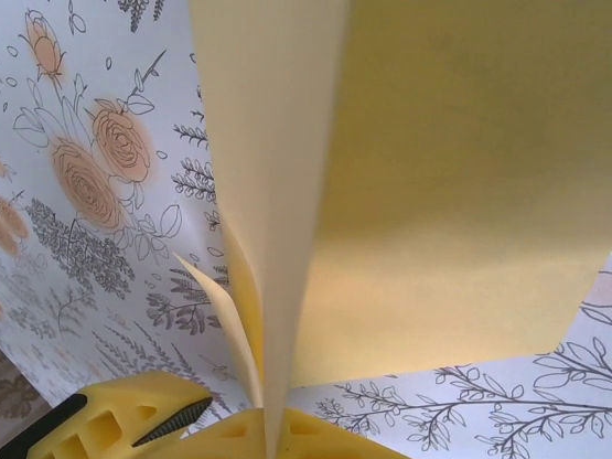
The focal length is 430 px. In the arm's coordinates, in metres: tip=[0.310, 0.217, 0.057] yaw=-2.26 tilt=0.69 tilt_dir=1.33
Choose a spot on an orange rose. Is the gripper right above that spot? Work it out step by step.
Orange rose: pixel (84, 182)
Spot straight below the gripper: (357, 310)
Error right in the picture ≈ -0.124 m
Error up in the picture ≈ -0.001 m
Picture right, in the arm's axes = (cos(yaw), sin(yaw)) = (cos(-2.26), sin(-2.26)) = (-0.636, -0.772)
Picture up, in the arm's axes = (-sin(yaw), cos(yaw)) = (0.772, -0.636)
Move = error right * picture right + error up * picture up = -0.124 * (-0.636, -0.772) + (-0.001) * (0.772, -0.636) = (0.078, 0.096) m
Goal = tip + move = (0.310, 0.217) + (0.078, 0.096) = (0.388, 0.313) m
Length of the move = sqrt(0.078^2 + 0.096^2) = 0.124 m
Lined up (within 0.02 m)? 0.124 >= 0.02, so no
